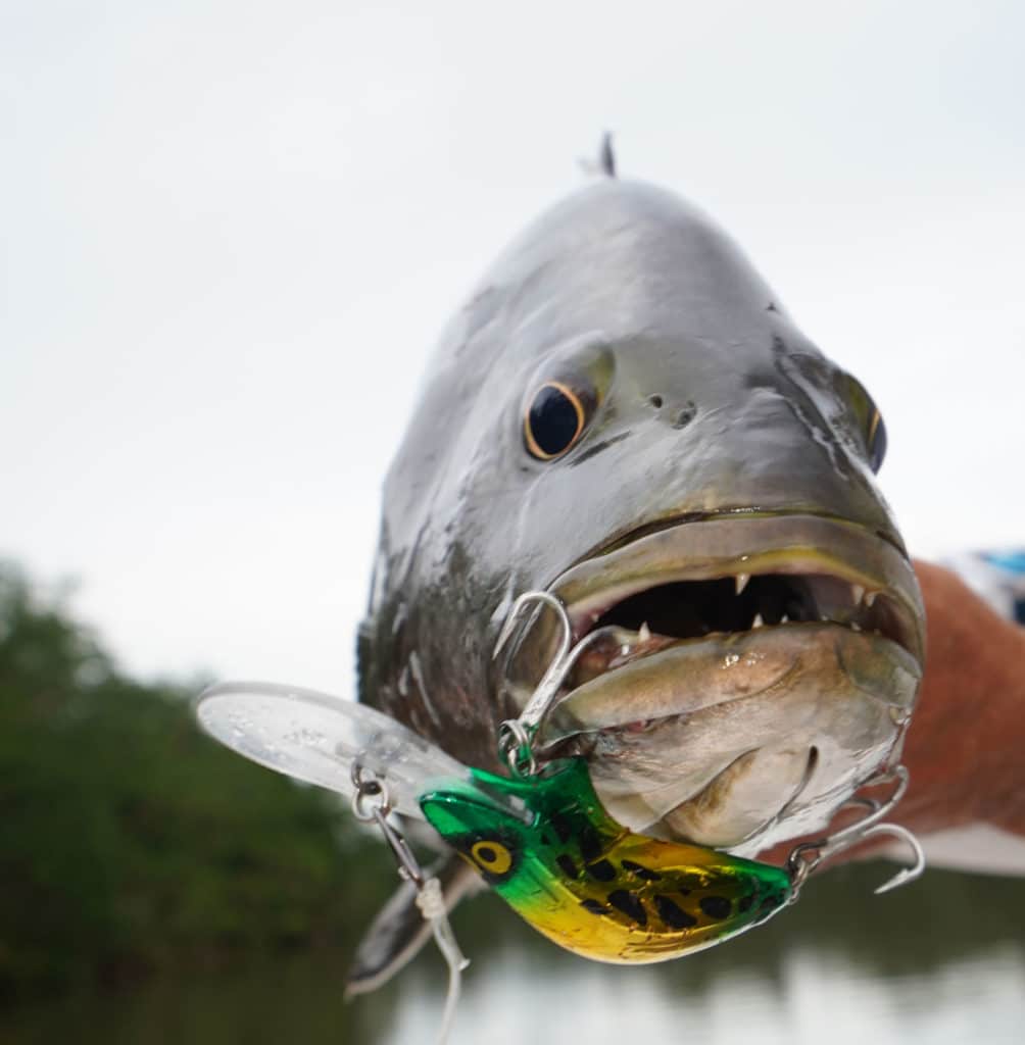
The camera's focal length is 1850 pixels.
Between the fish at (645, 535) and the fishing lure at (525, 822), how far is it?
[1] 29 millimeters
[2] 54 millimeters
[2] 54 millimeters
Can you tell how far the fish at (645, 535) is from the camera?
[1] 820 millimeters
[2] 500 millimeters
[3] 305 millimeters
[3] 305 millimeters
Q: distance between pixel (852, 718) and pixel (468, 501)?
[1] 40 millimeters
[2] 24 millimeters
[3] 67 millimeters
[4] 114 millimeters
[4] 114 millimeters
